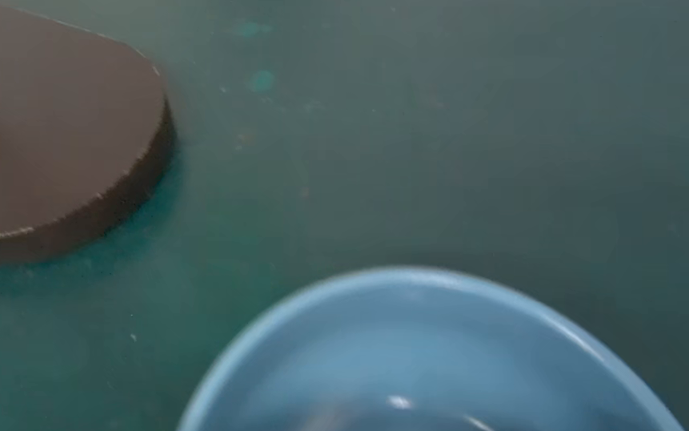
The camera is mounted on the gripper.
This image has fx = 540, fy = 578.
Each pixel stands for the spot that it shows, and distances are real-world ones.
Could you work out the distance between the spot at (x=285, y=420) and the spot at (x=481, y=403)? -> 6.0 cm
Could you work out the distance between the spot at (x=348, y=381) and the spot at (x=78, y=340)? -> 10.2 cm
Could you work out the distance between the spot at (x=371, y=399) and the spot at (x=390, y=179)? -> 10.3 cm
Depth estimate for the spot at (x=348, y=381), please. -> 16.9 cm
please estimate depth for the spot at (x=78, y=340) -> 18.7 cm
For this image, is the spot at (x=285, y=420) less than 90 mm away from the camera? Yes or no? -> No
